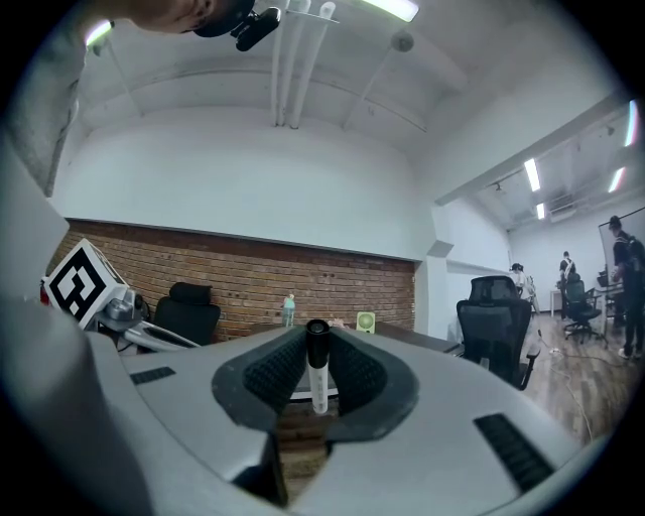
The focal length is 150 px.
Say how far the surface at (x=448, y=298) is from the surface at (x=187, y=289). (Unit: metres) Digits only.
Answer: 2.89
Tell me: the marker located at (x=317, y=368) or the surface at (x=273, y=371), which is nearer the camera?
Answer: surface at (x=273, y=371)
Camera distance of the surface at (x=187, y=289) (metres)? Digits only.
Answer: 0.89
